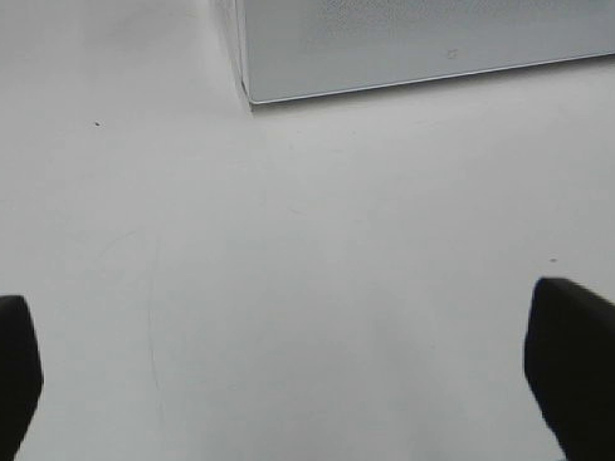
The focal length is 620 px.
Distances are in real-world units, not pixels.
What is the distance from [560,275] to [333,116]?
0.759 feet

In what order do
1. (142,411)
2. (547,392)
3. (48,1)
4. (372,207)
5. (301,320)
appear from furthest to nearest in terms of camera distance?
(48,1) > (372,207) > (301,320) > (142,411) > (547,392)

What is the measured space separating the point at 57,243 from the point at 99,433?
15.7cm

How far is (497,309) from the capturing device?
0.434 metres

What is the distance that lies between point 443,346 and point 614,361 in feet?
1.067

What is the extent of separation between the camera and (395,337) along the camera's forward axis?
419 millimetres

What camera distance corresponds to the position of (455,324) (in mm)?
426

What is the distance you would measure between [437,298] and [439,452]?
107 millimetres

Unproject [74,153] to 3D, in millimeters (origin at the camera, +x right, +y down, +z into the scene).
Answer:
(-198, -65, 522)

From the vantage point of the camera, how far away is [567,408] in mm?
112

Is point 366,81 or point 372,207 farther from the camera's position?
point 366,81

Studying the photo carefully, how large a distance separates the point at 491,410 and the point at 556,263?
0.426 ft

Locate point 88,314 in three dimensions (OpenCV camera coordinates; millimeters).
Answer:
(-150, 58, 424)

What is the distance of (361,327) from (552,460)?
135 mm

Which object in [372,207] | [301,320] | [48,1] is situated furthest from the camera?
[48,1]

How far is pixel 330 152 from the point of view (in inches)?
20.77

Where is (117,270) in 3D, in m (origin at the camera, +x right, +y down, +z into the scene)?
(-0.138, 0.029, 0.448)

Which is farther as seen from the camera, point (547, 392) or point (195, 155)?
point (195, 155)

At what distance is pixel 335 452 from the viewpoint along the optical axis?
0.371m

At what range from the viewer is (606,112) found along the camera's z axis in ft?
1.852

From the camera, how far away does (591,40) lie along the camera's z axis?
0.570 m

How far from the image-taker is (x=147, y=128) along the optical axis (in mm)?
543

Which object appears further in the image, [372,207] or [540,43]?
[540,43]
